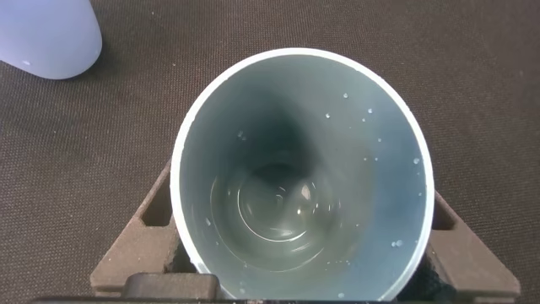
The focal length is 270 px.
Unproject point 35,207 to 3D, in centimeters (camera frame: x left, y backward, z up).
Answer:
(12.0, -14.0, -2.7)

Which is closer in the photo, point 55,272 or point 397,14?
point 55,272

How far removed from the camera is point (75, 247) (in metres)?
0.138

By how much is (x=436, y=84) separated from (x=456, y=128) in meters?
0.031

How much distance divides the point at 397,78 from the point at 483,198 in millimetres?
88

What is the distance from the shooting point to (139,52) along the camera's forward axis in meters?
0.169

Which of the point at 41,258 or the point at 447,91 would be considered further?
the point at 447,91

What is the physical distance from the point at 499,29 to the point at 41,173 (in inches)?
12.19

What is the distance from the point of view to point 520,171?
6.55 inches

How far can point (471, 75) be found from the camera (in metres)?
0.182

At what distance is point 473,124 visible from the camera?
0.566 feet

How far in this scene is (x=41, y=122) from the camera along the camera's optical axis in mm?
152

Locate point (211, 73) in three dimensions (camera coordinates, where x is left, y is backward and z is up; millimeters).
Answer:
(36, -172, 51)

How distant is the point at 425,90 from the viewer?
17.6cm

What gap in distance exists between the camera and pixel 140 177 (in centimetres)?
15.0

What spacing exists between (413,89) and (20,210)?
0.234 meters

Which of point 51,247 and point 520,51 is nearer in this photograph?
point 51,247

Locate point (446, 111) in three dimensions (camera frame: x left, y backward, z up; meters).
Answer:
(-0.114, -0.173, 0.028)

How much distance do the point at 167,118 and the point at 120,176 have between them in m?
0.041

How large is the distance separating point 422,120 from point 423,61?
4.3 centimetres

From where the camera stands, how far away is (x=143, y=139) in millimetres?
155
